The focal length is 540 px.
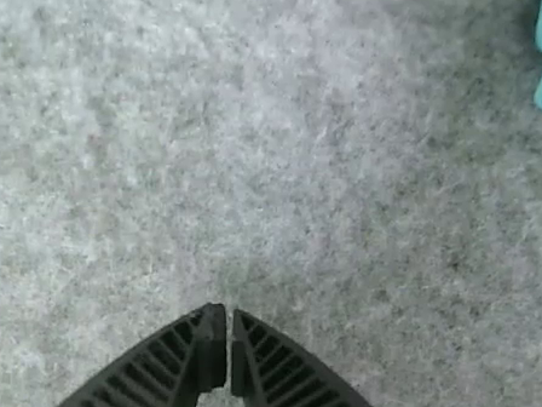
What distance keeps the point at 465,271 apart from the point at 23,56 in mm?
126

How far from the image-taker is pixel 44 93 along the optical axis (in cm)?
14.1

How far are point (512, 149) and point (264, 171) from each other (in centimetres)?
6.5

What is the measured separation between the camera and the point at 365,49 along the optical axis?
0.480ft

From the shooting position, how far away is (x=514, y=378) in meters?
0.136

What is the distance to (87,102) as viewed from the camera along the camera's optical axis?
0.141 m

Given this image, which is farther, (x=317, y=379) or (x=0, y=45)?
(x=0, y=45)

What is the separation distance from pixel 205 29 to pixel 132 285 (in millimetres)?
69

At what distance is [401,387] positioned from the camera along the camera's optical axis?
13.5 cm

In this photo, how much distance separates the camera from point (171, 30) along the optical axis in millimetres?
145

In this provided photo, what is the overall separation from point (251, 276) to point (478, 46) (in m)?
0.085

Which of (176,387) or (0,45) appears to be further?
(0,45)

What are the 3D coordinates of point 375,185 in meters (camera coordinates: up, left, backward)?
(0.004, -0.027, -0.141)

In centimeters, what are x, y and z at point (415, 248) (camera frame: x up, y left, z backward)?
(-1.2, -3.7, -13.9)

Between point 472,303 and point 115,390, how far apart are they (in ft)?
0.295

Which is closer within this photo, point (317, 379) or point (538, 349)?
point (317, 379)

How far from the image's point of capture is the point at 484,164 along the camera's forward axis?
0.143 m

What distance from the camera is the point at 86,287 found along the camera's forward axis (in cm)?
13.5

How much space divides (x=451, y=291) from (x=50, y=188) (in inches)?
4.13

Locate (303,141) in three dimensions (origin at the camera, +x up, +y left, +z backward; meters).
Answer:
(0.016, -0.008, -0.142)

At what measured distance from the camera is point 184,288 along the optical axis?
0.136m
